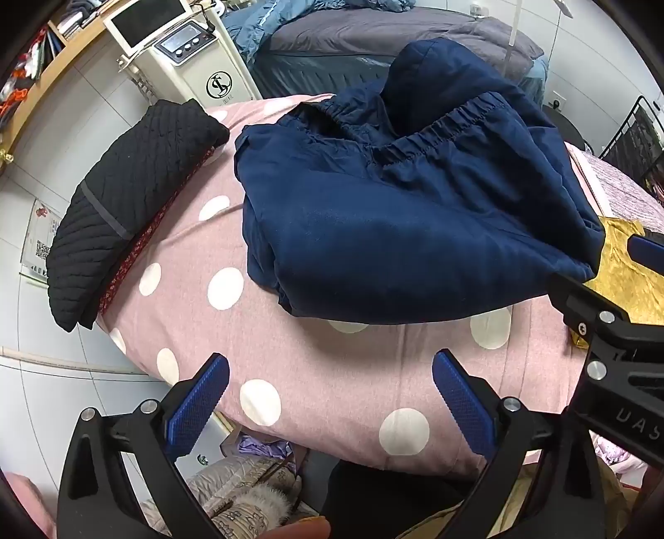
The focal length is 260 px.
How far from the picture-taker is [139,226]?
0.46 metres

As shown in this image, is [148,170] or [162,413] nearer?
[162,413]

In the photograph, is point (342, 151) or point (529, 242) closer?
point (529, 242)

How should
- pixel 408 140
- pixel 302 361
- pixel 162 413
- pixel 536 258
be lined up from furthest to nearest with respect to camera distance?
pixel 302 361 > pixel 408 140 > pixel 536 258 > pixel 162 413

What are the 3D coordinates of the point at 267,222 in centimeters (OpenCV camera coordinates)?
(-4.9, -4.6, 19.4)

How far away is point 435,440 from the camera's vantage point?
0.33 m

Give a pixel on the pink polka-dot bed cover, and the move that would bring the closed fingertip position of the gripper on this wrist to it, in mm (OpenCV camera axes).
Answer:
[316, 373], offset (-21, 123, 276)

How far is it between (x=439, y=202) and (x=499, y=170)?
96 millimetres

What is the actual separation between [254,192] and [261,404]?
1.190 feet

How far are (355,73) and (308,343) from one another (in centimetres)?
115.7

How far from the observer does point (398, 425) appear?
356mm

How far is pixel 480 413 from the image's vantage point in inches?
2.60

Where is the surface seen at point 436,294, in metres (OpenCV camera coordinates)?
(0.088, 0.012, 0.193)

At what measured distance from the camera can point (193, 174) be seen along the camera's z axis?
0.55m

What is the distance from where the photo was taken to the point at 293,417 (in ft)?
1.29

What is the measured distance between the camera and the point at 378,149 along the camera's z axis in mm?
340

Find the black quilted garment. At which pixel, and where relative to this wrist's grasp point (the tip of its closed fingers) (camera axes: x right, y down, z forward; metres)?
[129, 207], offset (-0.456, -0.200, 0.300)

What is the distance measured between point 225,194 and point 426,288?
1.652 feet

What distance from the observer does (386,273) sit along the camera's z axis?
187 mm
